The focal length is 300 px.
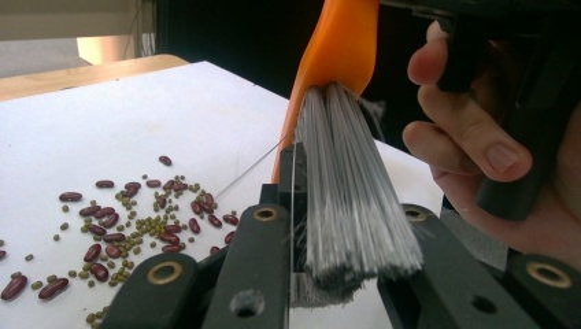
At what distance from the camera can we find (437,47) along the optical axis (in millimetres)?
119

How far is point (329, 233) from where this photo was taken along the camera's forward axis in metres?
0.065

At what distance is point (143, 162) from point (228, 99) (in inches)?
8.30

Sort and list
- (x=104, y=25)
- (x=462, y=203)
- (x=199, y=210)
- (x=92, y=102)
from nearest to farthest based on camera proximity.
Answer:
1. (x=462, y=203)
2. (x=199, y=210)
3. (x=92, y=102)
4. (x=104, y=25)

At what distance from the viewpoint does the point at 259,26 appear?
99.6 cm

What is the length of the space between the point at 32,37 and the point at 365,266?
177.4 centimetres

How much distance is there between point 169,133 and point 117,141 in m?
0.060

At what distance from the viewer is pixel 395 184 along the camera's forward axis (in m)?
0.408

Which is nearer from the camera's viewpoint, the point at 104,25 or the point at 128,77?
the point at 128,77

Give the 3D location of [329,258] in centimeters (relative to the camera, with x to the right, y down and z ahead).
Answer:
(0.8, 1.9, 6.1)

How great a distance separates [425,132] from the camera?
0.156 m

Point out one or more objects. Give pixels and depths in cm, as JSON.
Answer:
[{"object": "bean scatter", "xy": [129, 211], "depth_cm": 26.3}]

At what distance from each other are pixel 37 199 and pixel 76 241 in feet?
0.202

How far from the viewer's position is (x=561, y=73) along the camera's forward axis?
0.097 meters

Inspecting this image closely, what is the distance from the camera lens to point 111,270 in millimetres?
218

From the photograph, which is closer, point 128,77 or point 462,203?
point 462,203

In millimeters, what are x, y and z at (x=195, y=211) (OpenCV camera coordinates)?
(-90, 44, 280)

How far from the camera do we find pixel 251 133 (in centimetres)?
42.3
